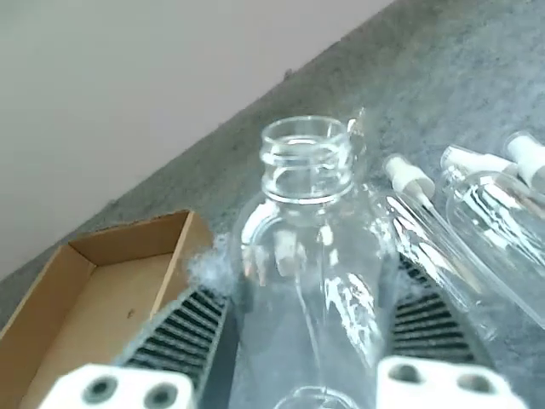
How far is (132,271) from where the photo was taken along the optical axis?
340mm

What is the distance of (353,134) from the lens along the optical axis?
1.116 feet

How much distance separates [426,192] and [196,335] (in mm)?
205

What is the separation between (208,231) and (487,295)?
0.193 meters

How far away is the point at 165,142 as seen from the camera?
0.450m

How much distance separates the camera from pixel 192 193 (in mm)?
391

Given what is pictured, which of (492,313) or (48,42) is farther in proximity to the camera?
(48,42)

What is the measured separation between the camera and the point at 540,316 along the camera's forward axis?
18.0cm

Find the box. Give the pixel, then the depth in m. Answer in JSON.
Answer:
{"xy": [111, 282], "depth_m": 0.343}

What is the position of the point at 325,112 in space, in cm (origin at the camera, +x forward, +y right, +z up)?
(38.5, 5.4, 9.2)

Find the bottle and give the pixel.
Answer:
(308,256)

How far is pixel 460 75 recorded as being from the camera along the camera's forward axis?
331 millimetres

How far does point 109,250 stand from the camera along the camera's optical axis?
348 millimetres

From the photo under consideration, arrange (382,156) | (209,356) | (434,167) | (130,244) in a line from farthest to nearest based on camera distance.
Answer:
(130,244), (382,156), (434,167), (209,356)

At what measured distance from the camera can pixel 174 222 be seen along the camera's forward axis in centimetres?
30.7

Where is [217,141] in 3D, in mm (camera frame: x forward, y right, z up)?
(442, -63, 71)

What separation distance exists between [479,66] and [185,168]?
304mm

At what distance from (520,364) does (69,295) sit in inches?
13.25
